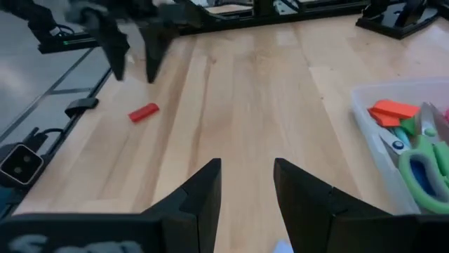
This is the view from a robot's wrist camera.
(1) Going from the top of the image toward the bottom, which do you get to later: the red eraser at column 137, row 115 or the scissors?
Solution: the scissors
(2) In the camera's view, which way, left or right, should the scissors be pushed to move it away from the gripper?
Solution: right
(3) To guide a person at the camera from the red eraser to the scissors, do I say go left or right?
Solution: right
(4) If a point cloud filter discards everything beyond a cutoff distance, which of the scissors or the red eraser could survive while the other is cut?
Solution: the scissors
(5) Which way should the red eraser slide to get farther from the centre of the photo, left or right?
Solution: left
